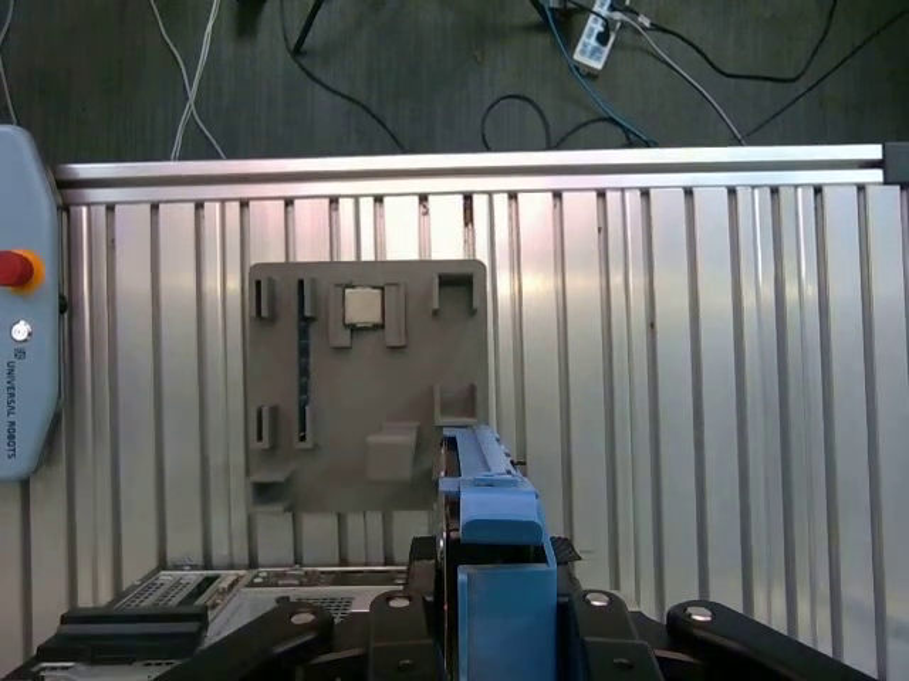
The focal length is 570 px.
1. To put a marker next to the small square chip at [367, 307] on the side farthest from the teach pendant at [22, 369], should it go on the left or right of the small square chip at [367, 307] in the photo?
Right.
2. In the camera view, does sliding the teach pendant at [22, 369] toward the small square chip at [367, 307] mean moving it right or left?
Right.
